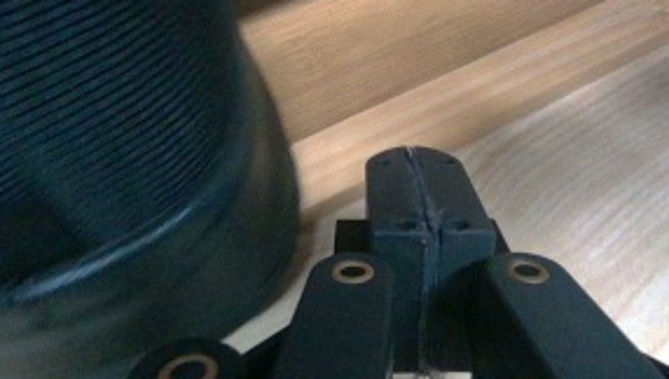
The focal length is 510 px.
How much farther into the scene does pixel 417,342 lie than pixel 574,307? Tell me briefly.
About 0.021 m further away.
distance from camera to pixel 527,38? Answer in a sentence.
Its depth is about 0.160 m.
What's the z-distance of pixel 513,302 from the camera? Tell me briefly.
Roughly 0.065 m from the viewpoint.
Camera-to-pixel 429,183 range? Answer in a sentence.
I'd say 0.092 m.
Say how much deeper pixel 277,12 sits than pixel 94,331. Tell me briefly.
About 0.080 m further away.
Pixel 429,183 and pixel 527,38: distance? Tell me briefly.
Somewhere around 0.095 m.
